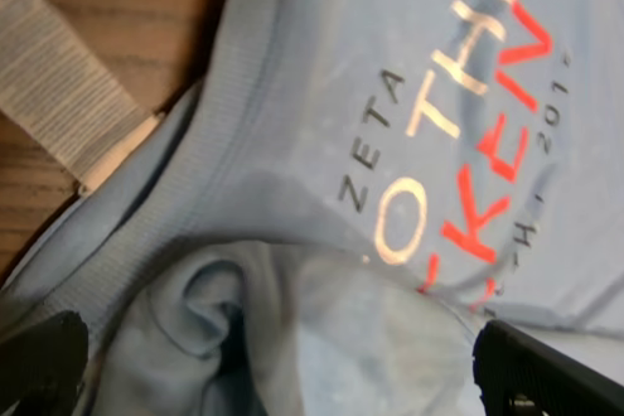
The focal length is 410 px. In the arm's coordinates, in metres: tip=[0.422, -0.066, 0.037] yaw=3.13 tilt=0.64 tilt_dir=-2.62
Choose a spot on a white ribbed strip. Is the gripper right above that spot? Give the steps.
White ribbed strip: pixel (32, 69)
Going straight down, the gripper lands at: (219, 287)
Error right in the picture ≈ -0.044 m
Error up in the picture ≈ 0.061 m
Picture right, in the arm's axes = (cos(yaw), sin(yaw)) = (cos(3.13), sin(3.13)) = (-1.000, 0.012)
Picture up, in the arm's axes = (-sin(yaw), cos(yaw)) = (-0.012, -1.000)
Move = error right · picture right + error up · picture up = -0.044 · (-1.000, 0.012) + 0.061 · (-0.012, -1.000) = (0.043, -0.062) m
Target = tip + move = (0.422, -0.066) + (0.043, -0.062) = (0.465, -0.128) m
Length of the move = √(0.043² + (-0.062)²) = 0.075 m
Lined up (within 0.02 m)? 0.075 ≥ 0.02, so no
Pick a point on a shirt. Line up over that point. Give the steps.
Shirt: pixel (295, 126)
Going straight down, the gripper lands at: (219, 287)
Error right in the picture ≈ 0.037 m
Error up in the picture ≈ 0.048 m
Picture right, in the arm's axes = (cos(yaw), sin(yaw)) = (cos(3.13), sin(3.13)) = (-1.000, 0.012)
Picture up, in the arm's axes = (-sin(yaw), cos(yaw)) = (-0.012, -1.000)
Move = error right · picture right + error up · picture up = 0.037 · (-1.000, 0.012) + 0.048 · (-0.012, -1.000) = (-0.038, -0.048) m
Target = tip + move = (0.422, -0.066) + (-0.038, -0.048) = (0.384, -0.114) m
Length of the move = √((-0.038)² + (-0.048)²) = 0.061 m
Lined up before the move (within 0.02 m)? 0.061 ≥ 0.02, so no
